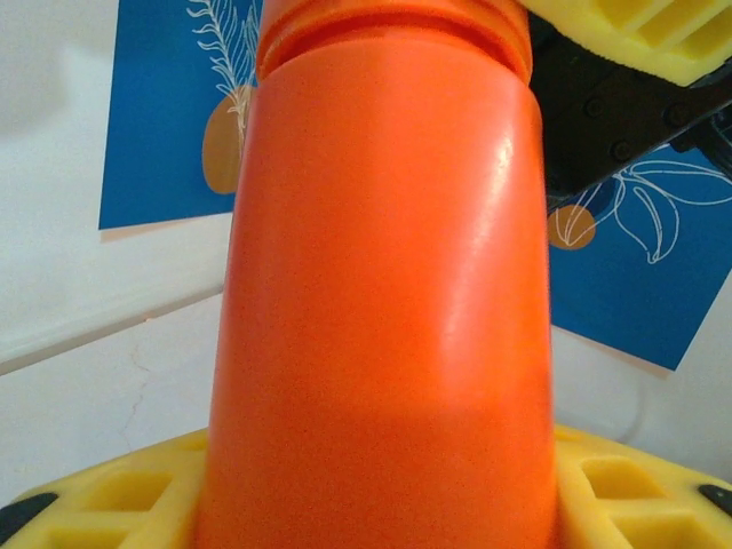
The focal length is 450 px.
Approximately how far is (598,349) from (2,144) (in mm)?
692

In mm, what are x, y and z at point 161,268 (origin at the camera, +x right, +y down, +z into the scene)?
(-275, -7, 600)

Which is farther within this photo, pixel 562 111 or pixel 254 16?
pixel 254 16

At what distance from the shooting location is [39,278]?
0.44m

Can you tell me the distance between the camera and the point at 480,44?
0.214 feet

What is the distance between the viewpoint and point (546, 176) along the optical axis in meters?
0.14

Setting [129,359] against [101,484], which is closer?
[101,484]

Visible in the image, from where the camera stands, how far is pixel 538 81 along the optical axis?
137 millimetres

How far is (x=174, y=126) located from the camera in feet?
1.76

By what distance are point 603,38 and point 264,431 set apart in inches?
3.21

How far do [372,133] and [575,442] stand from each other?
58 millimetres

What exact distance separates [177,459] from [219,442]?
0.02 m

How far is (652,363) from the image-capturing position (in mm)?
584

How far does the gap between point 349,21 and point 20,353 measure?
1.724ft

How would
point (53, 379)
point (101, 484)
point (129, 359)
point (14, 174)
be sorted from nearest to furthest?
point (101, 484) < point (14, 174) < point (53, 379) < point (129, 359)

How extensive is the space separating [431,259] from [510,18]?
0.132 feet

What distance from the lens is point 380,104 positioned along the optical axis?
5.6 cm

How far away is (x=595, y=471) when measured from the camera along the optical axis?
0.222ft

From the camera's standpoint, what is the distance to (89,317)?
51.4 centimetres

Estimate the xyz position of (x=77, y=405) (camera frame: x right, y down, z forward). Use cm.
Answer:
(-26.8, 12.2, 41.2)

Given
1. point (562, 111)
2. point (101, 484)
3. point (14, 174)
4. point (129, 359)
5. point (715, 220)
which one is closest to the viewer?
point (101, 484)

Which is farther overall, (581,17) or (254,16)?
(254,16)

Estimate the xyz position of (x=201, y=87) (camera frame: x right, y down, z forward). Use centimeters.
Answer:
(-20.5, -23.2, 55.7)
